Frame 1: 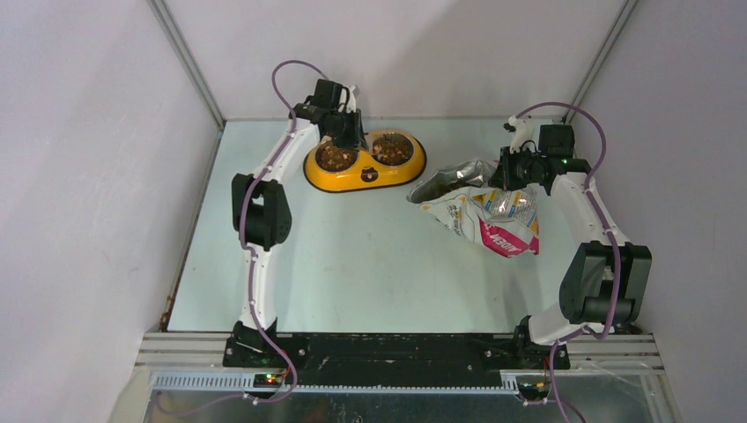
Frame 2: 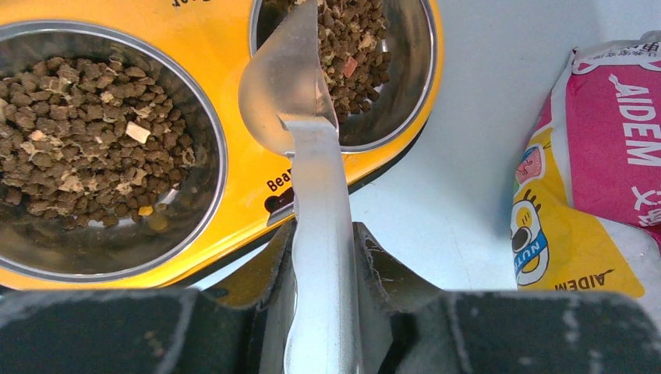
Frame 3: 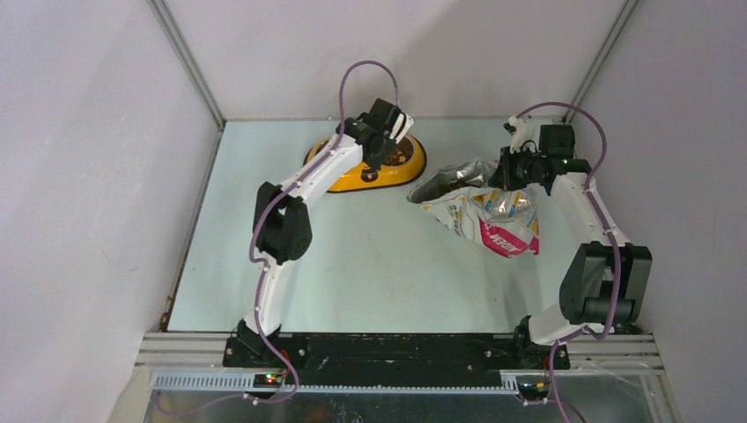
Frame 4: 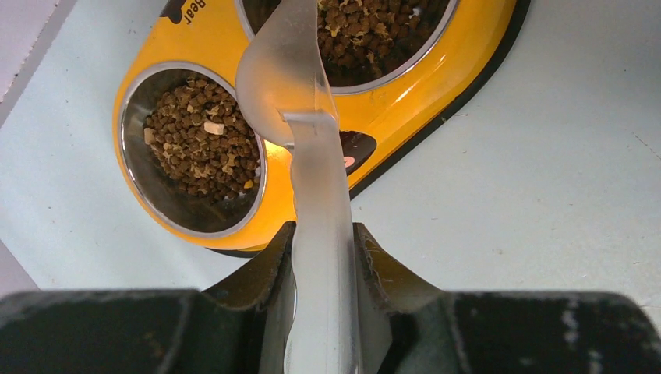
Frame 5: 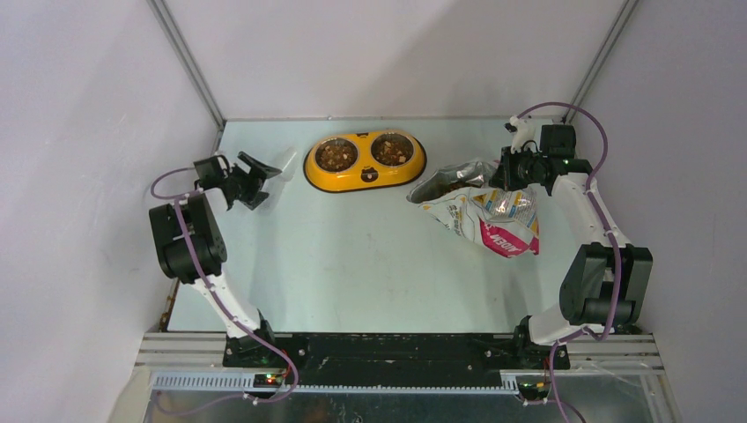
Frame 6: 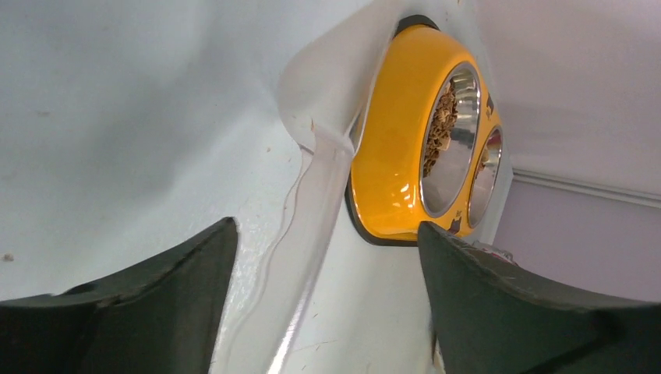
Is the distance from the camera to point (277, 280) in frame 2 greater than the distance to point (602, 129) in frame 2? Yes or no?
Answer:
No.
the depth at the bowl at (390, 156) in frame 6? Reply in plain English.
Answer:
The depth is 0.249 meters.
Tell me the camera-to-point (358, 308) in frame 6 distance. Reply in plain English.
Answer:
The camera is 0.335 meters from point (358, 308) in frame 6.
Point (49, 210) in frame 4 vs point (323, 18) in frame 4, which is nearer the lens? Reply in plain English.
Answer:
Point (323, 18) in frame 4 is in front.
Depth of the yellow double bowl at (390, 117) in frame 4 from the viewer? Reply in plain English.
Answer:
Roughly 0.209 meters from the viewpoint.
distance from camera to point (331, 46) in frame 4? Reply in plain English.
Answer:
Depth: 0.221 meters.
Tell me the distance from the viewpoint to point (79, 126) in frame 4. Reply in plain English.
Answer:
Around 0.354 meters.
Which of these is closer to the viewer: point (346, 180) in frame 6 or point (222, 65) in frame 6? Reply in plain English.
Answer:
That would be point (222, 65) in frame 6.
